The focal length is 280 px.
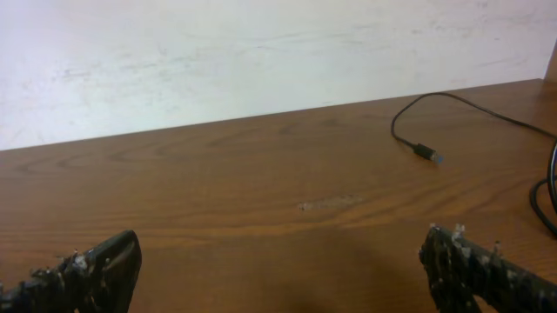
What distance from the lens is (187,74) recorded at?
0.568 metres

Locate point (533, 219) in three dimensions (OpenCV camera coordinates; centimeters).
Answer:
(26.9, 6.7, 29.3)

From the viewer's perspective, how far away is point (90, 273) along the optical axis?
70 mm

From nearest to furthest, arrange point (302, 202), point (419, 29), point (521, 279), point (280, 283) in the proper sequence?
point (521, 279)
point (280, 283)
point (302, 202)
point (419, 29)

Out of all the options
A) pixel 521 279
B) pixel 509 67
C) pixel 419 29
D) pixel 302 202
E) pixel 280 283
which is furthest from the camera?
pixel 509 67

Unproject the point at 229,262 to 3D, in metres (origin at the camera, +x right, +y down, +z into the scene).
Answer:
(-0.050, 0.114, 0.302)

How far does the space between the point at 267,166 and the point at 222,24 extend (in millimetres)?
286

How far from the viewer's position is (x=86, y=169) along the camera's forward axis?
0.523 meters

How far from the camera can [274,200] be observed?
0.377 m

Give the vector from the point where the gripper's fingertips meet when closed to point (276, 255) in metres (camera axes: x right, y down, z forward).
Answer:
(0.001, 0.072, 0.206)

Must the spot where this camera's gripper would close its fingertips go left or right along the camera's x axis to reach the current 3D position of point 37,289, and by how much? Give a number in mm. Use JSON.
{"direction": "left", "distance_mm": 51}

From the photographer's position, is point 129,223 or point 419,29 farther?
point 419,29

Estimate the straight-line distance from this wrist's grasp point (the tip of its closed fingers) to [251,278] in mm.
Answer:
208

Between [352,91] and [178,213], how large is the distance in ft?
1.385

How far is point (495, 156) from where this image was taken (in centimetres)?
39.2

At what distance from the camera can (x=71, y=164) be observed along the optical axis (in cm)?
54.5

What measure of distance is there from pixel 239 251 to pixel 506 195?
1.040 feet

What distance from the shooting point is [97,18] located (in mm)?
513

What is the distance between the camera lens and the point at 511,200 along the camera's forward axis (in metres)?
0.319

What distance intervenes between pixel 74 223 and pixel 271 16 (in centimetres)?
46.5

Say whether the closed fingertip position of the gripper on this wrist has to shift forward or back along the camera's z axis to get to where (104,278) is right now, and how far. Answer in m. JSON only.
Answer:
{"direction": "back", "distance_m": 0.019}

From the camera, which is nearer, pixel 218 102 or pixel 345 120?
pixel 345 120

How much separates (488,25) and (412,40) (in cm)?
14.4

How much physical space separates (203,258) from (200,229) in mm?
45

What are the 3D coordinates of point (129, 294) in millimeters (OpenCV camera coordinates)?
(-46, 43, 87)

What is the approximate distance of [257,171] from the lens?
17.29 inches
